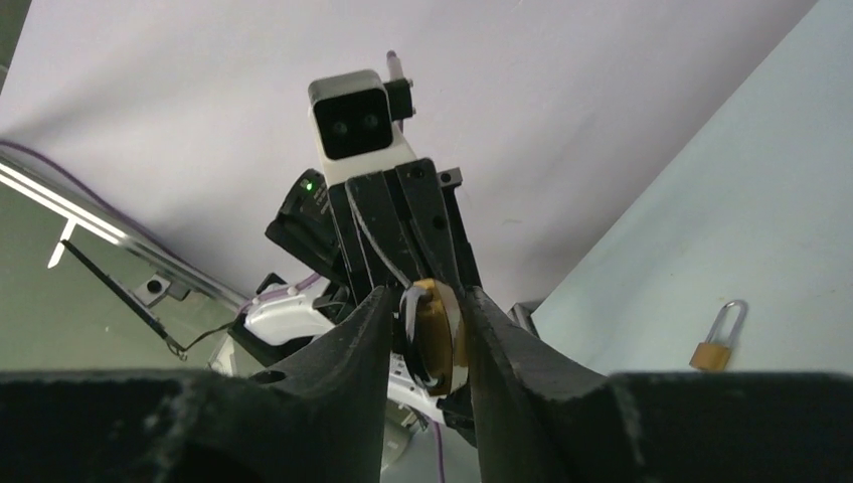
| the padlock at (712, 354) left/right of gripper | right |
| gripper approach offset of the padlock at (712, 354) | 98 mm |
